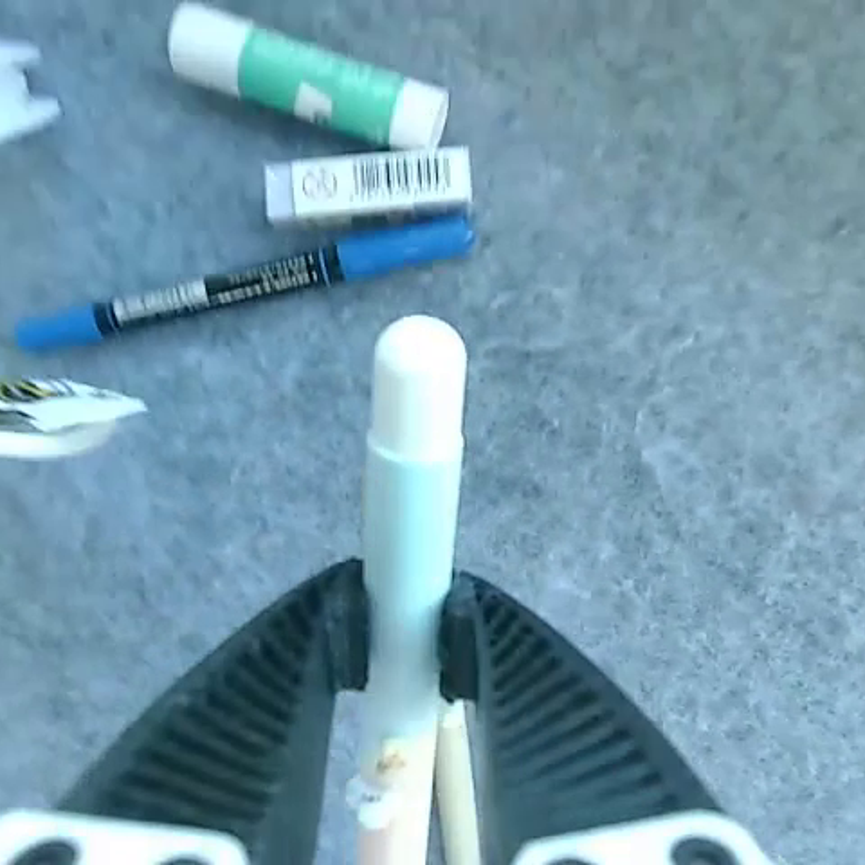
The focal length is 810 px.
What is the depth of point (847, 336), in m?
0.247
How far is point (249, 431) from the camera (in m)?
0.249
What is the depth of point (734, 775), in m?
0.244
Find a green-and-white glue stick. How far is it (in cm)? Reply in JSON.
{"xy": [238, 58], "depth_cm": 23.4}
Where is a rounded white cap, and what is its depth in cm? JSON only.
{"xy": [422, 359], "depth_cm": 9.9}
